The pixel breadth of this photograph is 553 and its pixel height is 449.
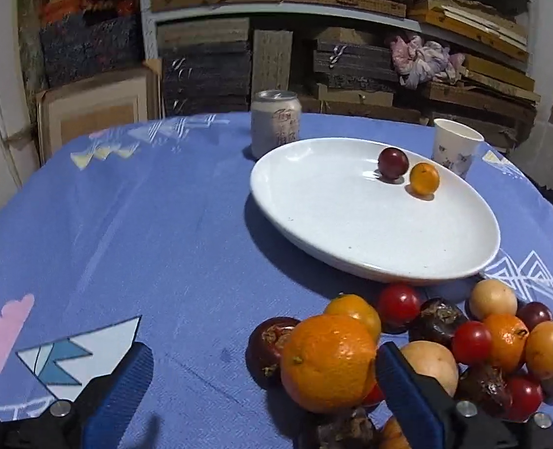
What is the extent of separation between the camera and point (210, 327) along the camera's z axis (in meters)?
0.189

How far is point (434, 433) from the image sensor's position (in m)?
0.057

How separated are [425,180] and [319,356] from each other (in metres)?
0.264

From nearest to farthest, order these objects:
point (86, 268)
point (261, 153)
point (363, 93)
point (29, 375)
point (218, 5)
point (29, 375) → point (86, 268) → point (261, 153) → point (218, 5) → point (363, 93)

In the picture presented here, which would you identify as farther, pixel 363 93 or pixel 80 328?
pixel 363 93

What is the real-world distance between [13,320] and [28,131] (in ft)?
4.663

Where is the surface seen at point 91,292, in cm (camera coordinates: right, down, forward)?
(-14.9, 5.1, 20.7)

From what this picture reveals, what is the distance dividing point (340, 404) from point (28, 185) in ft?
1.674

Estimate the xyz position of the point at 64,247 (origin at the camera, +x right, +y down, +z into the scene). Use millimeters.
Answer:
(-212, 16, 251)

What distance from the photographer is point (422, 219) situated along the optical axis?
0.291 metres

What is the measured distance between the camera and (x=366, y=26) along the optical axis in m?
1.142

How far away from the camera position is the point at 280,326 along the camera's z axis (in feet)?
0.549

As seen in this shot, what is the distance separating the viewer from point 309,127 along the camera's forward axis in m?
0.497

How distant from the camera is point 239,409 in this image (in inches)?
5.67

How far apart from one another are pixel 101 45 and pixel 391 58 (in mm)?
1303

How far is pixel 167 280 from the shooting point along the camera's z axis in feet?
0.729

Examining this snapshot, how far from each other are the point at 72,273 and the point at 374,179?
13.38 inches

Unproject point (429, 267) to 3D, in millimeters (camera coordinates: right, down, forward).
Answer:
(130, 33, 232)

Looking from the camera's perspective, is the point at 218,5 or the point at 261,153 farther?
the point at 218,5

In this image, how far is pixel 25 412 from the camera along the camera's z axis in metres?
0.117

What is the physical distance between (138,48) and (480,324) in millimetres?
1481

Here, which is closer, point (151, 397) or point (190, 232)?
point (151, 397)

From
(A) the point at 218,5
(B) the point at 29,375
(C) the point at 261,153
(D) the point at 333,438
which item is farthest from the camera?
(A) the point at 218,5
